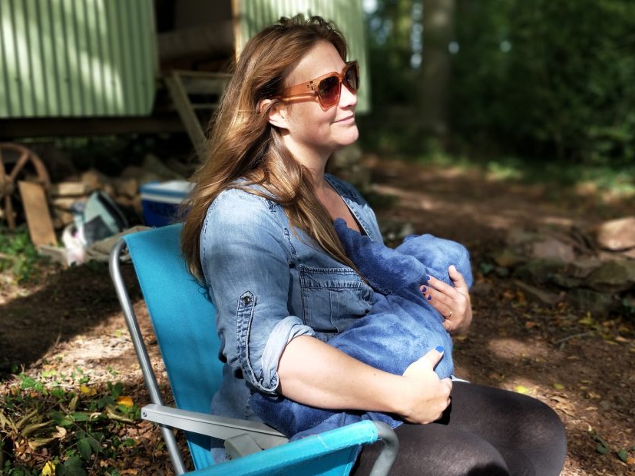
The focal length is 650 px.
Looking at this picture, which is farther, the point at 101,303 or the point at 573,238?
the point at 573,238

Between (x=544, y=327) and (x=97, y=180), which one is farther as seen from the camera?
(x=97, y=180)

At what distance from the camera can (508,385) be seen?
3545 mm

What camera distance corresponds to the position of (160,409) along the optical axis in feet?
6.34

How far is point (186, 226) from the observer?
6.62ft

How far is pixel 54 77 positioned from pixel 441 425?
5.54 metres

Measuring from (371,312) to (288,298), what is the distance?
0.29 meters

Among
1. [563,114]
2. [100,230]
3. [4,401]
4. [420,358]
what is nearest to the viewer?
[420,358]

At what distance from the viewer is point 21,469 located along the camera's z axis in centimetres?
249

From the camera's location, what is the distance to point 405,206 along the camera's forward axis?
8684 mm

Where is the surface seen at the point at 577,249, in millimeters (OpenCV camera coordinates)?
(2489, 114, 6192)

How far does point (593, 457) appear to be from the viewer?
2938mm

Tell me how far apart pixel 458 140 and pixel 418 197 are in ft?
20.7

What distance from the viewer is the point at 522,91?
13965 millimetres

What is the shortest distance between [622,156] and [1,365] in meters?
11.8

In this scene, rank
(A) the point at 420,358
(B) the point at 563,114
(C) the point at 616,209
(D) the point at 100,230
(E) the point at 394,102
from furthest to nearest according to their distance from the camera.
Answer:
(E) the point at 394,102, (B) the point at 563,114, (C) the point at 616,209, (D) the point at 100,230, (A) the point at 420,358

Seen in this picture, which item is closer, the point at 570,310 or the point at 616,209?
the point at 570,310

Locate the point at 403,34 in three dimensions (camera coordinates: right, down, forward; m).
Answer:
(2.92, -6.90, 22.03)

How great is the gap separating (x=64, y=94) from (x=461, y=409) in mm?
5415

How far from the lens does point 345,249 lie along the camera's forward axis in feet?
6.75

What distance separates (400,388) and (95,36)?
226 inches

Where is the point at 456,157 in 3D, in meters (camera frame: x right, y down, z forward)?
(3.09, -1.80, 14.39)

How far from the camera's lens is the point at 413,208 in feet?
28.3
